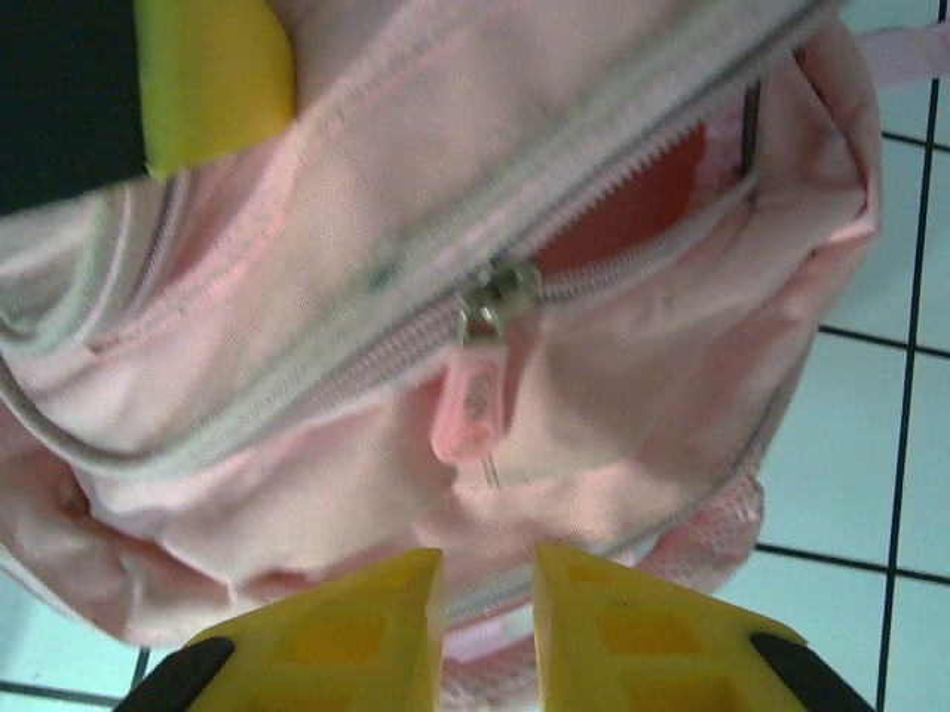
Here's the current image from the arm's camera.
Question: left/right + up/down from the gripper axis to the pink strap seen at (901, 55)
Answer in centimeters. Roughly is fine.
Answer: 21 centimeters right / 8 centimeters up

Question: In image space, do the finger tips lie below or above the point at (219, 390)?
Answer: below

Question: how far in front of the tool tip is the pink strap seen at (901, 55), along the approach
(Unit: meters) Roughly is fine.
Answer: 0.25 meters

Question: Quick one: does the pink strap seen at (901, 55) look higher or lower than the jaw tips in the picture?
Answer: higher

